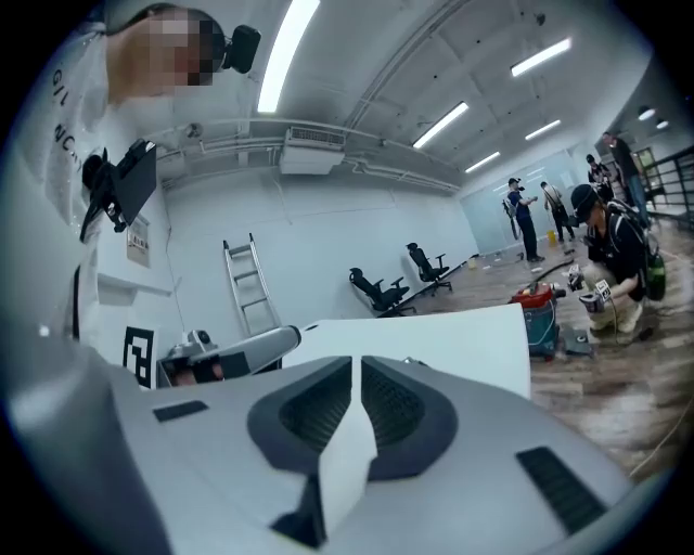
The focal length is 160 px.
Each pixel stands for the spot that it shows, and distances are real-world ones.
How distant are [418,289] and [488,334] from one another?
358.0 centimetres

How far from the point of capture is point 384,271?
10.373 feet

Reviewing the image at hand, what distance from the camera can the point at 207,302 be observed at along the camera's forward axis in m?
1.70

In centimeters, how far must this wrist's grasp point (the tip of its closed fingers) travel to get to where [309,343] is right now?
47.6

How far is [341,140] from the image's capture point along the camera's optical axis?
2.15 m

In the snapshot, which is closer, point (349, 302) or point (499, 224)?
point (349, 302)

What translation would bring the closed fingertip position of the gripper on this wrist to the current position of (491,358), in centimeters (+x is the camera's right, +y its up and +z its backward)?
(20.2, -6.3, -6.4)

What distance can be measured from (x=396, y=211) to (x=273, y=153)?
283.6cm

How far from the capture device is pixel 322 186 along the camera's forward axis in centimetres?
286.5

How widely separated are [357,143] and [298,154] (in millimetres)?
1435

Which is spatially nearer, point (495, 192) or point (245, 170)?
point (245, 170)

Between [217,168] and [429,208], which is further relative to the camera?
[429,208]

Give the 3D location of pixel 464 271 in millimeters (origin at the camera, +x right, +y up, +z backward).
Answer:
(3285, 92, -4185)

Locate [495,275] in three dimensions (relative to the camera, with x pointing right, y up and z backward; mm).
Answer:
(3064, -25, -2826)

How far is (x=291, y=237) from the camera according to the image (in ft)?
7.93

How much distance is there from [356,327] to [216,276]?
221.8 centimetres

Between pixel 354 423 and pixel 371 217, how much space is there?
3431mm

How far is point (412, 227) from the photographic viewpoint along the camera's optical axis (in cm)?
387.9

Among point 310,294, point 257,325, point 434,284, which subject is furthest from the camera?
point 434,284

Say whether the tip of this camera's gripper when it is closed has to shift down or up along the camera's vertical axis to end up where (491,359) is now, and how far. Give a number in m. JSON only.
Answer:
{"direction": "down", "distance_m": 0.063}

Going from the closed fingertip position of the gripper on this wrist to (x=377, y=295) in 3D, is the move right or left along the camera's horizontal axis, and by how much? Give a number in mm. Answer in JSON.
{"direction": "right", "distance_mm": 415}

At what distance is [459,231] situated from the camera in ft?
17.14

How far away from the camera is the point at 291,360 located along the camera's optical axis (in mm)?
423

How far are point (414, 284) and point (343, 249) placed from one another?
6.051ft

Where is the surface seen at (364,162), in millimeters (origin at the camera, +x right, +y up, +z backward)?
(265, 2141, -2747)

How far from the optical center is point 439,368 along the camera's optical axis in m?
0.20

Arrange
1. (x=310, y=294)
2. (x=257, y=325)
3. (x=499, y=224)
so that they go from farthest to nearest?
(x=499, y=224)
(x=310, y=294)
(x=257, y=325)
